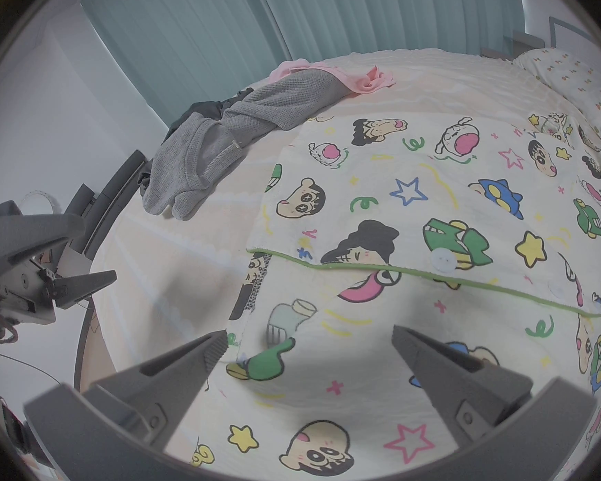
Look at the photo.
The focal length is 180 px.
* **pixel (212, 282) depth from viewpoint (inches):** 6
* **pixel (180, 294) depth from viewpoint (inches):** 7
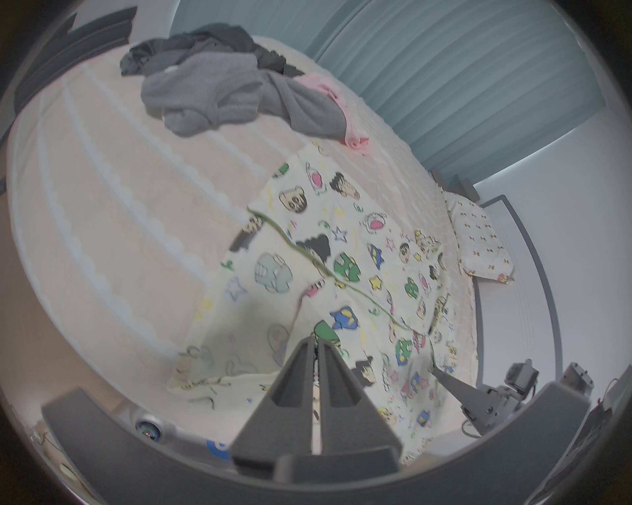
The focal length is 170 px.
* **pixel (329, 279) depth from viewpoint (inches):** 9
* **pixel (432, 195) depth from viewpoint (inches):** 32
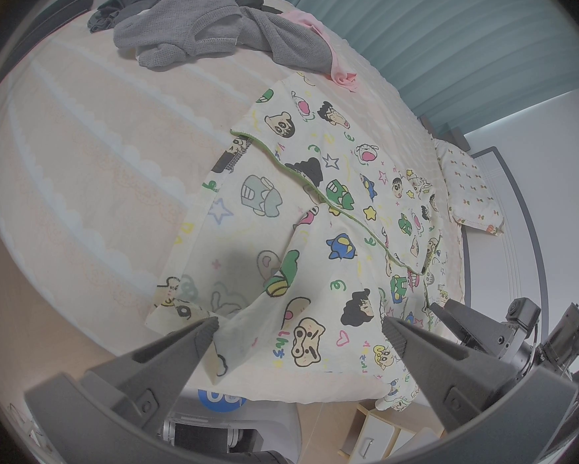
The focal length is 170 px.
* **pixel (192, 168) depth from viewpoint (inches):** 6
* **pixel (295, 345) depth from viewpoint (inches):** 6
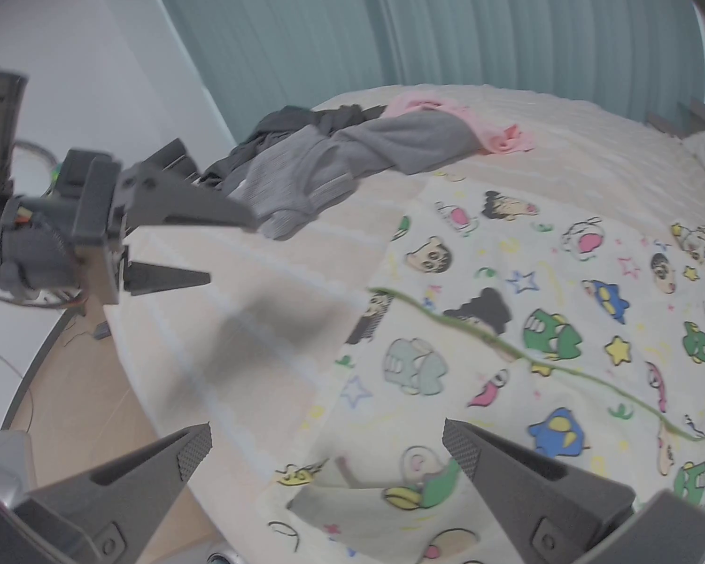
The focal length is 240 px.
* **pixel (380, 449) depth from viewpoint (inches):** 5
* **pixel (522, 244) depth from viewpoint (inches):** 8
